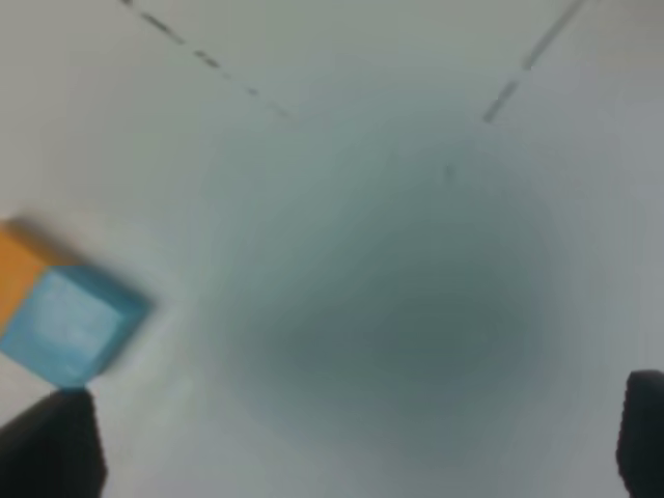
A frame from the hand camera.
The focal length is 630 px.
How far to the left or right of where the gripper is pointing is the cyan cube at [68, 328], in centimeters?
11.3 centimeters left, roughly.
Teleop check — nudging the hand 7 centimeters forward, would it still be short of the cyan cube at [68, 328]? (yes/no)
Yes
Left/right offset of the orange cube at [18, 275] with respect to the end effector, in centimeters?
For the orange cube at [18, 275]: 13.4 centimeters left.
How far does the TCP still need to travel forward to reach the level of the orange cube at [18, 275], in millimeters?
Roughly 154 millimeters.
